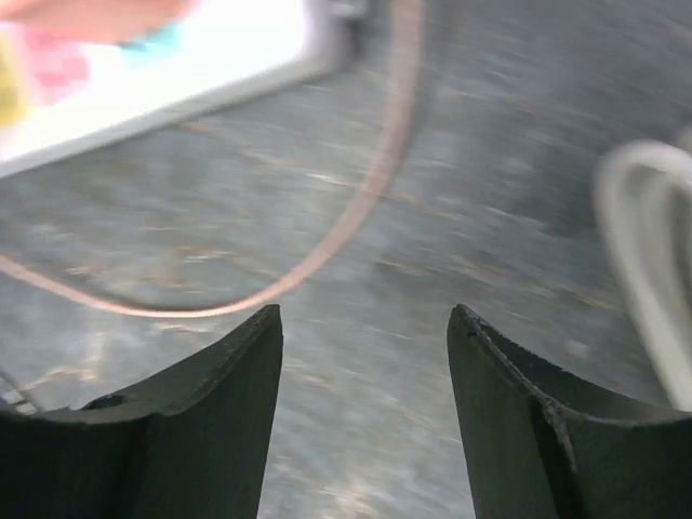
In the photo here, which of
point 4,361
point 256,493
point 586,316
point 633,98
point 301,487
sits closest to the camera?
point 256,493

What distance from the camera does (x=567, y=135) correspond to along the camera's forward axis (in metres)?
0.150

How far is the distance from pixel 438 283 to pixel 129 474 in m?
0.137

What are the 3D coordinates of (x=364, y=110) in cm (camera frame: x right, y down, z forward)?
(0.7, -5.5, 17.2)

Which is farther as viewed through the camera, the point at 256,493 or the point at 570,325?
the point at 570,325

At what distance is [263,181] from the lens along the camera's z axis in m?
0.195

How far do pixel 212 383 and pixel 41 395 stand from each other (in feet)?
0.841

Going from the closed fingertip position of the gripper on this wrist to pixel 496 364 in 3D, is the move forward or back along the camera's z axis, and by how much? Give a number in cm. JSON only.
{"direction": "back", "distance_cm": 5.6}

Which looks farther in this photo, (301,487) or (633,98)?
(301,487)

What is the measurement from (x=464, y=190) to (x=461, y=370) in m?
0.070

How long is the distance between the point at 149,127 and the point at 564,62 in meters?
0.164

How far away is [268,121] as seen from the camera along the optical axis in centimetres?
18.8

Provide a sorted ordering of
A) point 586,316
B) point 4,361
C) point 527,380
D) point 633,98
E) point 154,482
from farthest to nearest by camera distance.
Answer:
point 4,361 → point 586,316 → point 633,98 → point 527,380 → point 154,482

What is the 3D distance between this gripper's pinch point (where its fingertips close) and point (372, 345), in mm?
49

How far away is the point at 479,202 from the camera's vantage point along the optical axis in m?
0.165

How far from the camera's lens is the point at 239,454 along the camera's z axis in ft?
0.329

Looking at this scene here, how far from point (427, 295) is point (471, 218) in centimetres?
3.5

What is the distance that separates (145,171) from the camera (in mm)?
216

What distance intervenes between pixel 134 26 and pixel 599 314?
18.5 cm

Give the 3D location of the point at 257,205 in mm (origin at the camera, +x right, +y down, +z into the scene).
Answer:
(-37, -22, 199)

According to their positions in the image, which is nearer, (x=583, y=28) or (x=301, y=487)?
(x=583, y=28)

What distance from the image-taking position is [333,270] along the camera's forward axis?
193 millimetres

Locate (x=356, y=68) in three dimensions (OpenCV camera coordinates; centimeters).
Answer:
(0.4, -6.9, 16.9)

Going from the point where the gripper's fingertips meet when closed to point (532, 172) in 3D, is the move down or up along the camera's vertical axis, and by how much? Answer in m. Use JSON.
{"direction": "up", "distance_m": 0.047}

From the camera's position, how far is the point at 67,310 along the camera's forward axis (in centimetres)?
25.7

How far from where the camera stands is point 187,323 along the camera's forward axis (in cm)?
22.9

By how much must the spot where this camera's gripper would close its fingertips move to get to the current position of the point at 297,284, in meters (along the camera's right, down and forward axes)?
(-0.026, -0.006, 0.052)
